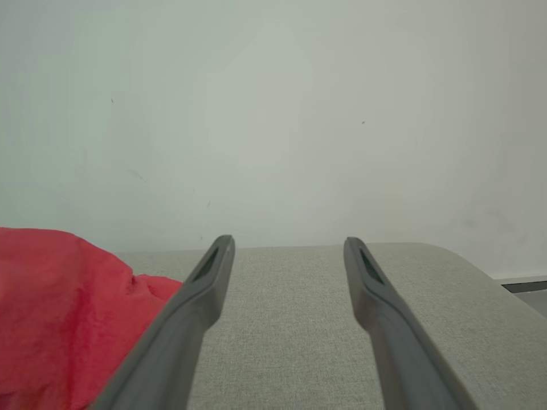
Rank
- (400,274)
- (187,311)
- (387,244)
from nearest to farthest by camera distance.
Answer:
1. (187,311)
2. (400,274)
3. (387,244)

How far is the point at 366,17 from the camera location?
574mm

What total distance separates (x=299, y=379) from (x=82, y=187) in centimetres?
67.0

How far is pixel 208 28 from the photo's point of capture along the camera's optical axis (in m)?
0.572

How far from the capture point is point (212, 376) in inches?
9.20

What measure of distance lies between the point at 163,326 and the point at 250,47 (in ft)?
2.062

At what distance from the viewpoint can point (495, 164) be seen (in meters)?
0.696

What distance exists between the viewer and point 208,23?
1.865 ft

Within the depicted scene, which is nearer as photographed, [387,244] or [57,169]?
[387,244]

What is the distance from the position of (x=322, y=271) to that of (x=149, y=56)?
1.804 ft

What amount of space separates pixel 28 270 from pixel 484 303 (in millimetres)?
454

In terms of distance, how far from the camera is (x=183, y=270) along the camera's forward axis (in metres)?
0.398

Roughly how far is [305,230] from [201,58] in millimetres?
466

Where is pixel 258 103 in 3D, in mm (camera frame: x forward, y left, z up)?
(625, 34, 224)

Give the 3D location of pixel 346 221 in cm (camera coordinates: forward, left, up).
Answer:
(73.6, -19.4, -4.4)

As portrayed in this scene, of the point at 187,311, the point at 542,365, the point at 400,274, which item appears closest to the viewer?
the point at 187,311

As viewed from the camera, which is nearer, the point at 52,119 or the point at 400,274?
the point at 400,274

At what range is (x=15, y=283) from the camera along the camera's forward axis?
184 millimetres

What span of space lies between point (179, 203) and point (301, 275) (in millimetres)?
425

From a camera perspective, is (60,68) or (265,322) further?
(60,68)

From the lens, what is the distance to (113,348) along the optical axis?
0.215 meters

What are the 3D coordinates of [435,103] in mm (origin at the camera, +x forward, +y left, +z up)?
(636, -384, 241)

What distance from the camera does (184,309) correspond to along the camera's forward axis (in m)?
0.077
